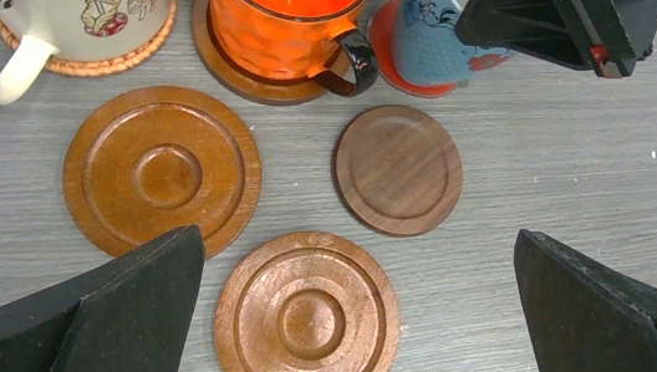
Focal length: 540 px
As the crow flies, the big brown coaster at [162, 171] to the woven coaster at [107, 62] is 7.4 cm.
Looking through the camera, the big brown coaster at [162, 171] is about 32.3 cm away.
distance from the desk at [650, 195] to the small dark coaster at [400, 169] is roughly 20.7 cm
